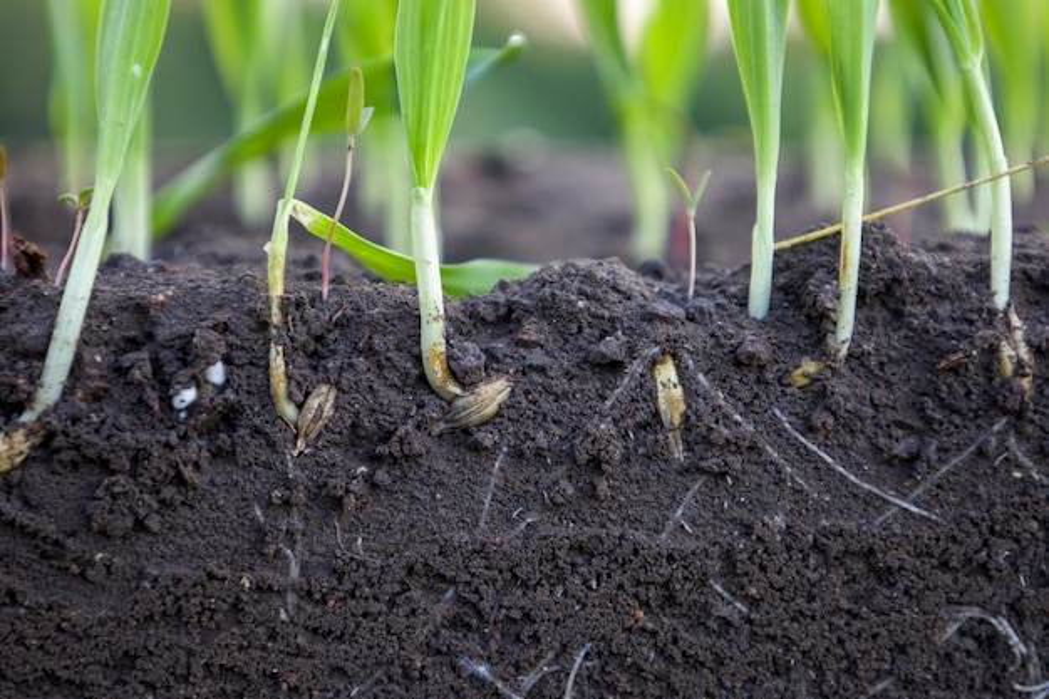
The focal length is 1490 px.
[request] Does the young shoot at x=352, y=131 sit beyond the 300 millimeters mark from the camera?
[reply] no
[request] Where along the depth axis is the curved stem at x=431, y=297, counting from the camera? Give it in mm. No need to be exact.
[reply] approximately 167 millimeters
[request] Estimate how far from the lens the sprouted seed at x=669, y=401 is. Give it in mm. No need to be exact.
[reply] approximately 170 millimeters
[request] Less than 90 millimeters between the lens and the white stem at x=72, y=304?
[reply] no
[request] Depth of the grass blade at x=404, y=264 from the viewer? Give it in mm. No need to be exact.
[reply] approximately 182 millimeters
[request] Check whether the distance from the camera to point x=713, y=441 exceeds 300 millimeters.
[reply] no
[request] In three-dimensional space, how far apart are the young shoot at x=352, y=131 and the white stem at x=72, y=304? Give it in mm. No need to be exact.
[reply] approximately 36 millimeters
